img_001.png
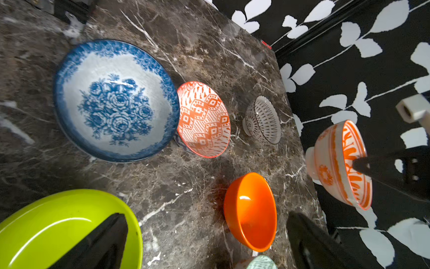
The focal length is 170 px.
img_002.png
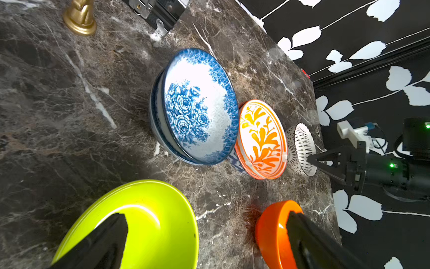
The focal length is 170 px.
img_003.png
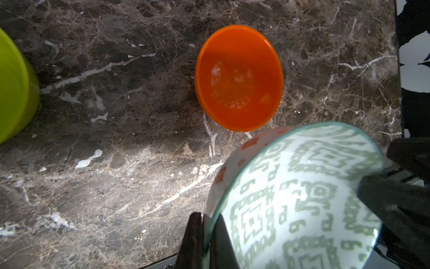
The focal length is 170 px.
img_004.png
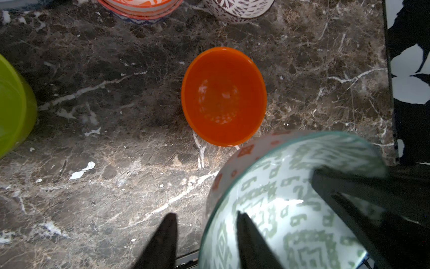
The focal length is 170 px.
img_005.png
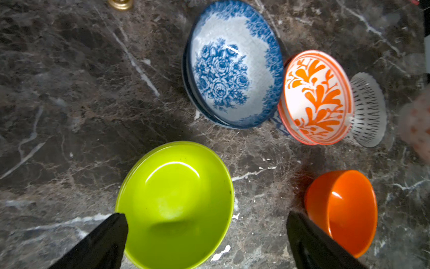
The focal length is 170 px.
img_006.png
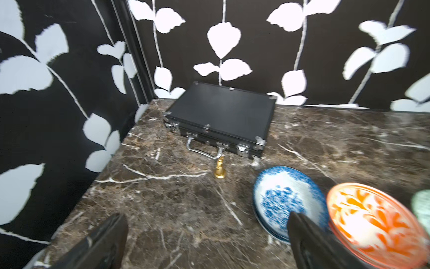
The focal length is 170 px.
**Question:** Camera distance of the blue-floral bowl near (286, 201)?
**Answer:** Around 13.2 inches.

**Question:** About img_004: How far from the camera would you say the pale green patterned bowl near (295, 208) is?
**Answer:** About 5.8 inches from the camera.

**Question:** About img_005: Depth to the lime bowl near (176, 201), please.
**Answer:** 7.9 inches, roughly.

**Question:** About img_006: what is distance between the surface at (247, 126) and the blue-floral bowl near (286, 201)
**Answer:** ~7.0 inches

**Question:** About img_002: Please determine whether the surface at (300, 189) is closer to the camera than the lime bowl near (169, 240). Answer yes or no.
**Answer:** no

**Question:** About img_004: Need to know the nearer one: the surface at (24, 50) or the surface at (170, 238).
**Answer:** I'd say the surface at (170, 238).

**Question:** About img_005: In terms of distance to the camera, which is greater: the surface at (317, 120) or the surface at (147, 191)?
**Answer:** That's the surface at (317, 120).

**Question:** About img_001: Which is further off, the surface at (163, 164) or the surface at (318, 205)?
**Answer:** The surface at (318, 205) is further.

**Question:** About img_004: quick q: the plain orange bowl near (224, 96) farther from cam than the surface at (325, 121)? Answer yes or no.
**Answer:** no

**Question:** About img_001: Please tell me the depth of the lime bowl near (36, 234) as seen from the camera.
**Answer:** Close to 5.6 inches.

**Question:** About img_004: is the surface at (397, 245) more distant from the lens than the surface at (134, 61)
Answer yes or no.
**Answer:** no

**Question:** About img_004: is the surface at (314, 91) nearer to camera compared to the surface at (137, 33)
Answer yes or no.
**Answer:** no

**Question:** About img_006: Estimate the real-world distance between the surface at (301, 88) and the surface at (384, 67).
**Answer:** Somewhere around 8.3 inches.

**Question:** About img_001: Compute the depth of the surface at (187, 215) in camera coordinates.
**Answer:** Maybe 10.3 inches.

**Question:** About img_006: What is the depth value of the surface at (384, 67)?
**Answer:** Looks like 19.7 inches.

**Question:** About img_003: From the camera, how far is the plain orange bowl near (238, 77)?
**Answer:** Maybe 9.0 inches.

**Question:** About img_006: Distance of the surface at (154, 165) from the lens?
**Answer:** About 17.3 inches.

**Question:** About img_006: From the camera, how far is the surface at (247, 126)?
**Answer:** The camera is 17.0 inches from the surface at (247, 126).

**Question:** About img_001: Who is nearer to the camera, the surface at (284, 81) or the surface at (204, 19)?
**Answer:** The surface at (204, 19) is in front.

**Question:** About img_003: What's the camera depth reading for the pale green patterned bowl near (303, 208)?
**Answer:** I'd say 5.4 inches.

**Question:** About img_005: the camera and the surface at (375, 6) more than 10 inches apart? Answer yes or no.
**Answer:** yes

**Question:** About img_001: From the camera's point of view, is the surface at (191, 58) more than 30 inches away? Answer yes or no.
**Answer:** no

